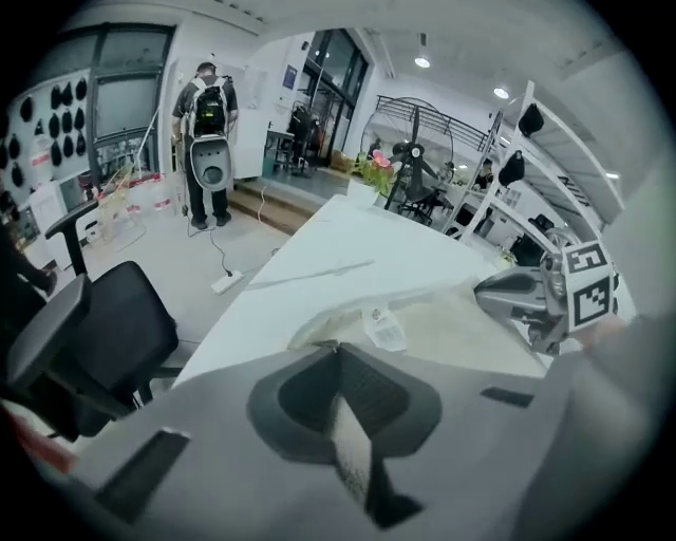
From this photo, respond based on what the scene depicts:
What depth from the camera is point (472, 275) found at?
303 mm

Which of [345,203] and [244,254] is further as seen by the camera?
[244,254]

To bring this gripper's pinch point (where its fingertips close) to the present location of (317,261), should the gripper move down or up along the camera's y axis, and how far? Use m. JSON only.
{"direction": "up", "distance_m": 0.060}

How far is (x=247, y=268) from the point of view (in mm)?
1122

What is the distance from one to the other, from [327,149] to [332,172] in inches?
47.97

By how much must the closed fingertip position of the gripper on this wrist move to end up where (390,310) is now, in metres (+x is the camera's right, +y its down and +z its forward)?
(0.047, -0.008, 0.049)

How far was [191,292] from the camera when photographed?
0.83 metres

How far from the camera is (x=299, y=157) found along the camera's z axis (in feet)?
10.81

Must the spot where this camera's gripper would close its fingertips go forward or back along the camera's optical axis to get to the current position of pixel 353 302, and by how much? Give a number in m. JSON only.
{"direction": "forward", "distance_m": 0.047}

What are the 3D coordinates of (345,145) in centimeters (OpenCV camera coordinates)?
(32.7, -462.5, 518.7)

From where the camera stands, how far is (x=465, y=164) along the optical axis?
4.18 metres

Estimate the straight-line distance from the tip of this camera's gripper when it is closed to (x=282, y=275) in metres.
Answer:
0.09

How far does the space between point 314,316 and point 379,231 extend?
0.25 meters

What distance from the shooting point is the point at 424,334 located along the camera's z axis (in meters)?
0.14

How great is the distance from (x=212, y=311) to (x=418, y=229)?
1111 millimetres

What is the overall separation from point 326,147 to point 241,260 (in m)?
5.03

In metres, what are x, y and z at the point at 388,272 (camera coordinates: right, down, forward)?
(0.071, 0.007, 0.218)

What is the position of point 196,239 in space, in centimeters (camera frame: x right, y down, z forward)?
(-131.2, -26.0, 119.9)

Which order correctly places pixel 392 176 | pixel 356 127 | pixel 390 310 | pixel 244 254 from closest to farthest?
pixel 390 310 < pixel 392 176 < pixel 244 254 < pixel 356 127

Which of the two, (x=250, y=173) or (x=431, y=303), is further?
(x=250, y=173)

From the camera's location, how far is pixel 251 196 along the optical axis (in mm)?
1955

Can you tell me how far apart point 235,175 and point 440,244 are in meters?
2.64

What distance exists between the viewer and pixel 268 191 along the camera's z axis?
1.98m

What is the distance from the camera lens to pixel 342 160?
480.5 centimetres

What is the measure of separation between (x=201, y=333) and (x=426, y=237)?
1.12m

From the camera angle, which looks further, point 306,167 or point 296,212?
point 306,167

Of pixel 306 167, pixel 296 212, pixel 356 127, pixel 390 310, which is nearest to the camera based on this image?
pixel 390 310
